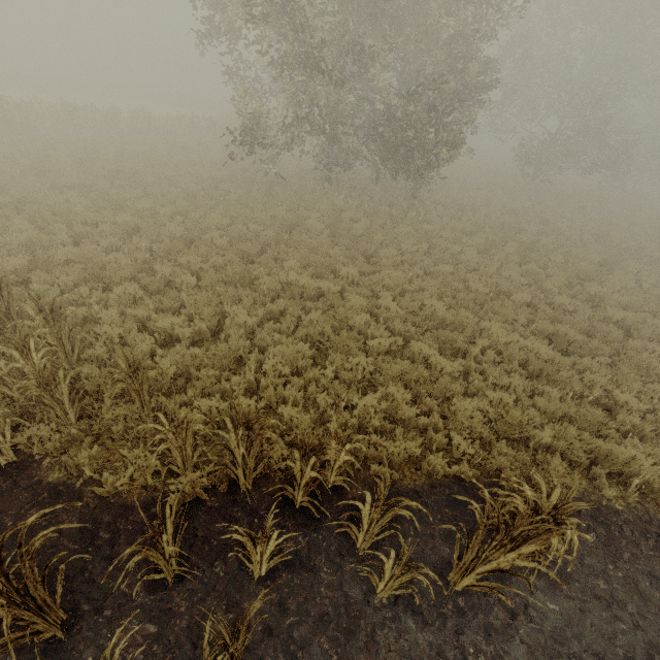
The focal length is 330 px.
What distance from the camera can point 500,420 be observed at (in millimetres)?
5914

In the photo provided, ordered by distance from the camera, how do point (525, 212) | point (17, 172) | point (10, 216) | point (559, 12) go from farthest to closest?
point (559, 12) > point (525, 212) > point (17, 172) > point (10, 216)

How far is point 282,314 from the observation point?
838cm

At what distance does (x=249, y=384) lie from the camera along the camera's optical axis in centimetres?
626

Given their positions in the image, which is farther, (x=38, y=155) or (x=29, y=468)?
(x=38, y=155)

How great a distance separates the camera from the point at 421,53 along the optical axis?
16.0 meters

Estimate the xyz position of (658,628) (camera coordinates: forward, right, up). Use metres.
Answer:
(4.07, 4.06, -3.69)

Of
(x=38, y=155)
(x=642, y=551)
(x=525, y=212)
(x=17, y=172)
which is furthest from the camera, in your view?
(x=525, y=212)

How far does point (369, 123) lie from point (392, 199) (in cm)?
388

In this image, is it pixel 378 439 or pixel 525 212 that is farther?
pixel 525 212

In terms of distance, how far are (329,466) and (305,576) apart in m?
1.28

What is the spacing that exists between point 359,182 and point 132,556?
2199 cm

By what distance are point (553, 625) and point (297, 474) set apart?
354cm

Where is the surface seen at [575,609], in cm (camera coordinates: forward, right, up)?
(411, 307, -349)

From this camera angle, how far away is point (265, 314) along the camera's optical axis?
820cm

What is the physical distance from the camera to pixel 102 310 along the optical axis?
7.02 metres

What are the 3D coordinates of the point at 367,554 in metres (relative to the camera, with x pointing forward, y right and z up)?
(4.29, 0.49, -2.92)

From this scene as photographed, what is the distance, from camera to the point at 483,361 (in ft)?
25.6

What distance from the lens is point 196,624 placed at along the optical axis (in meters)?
3.53

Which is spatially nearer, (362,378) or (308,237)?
(362,378)

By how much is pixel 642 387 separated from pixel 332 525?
777 cm

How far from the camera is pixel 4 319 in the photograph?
5.87 metres
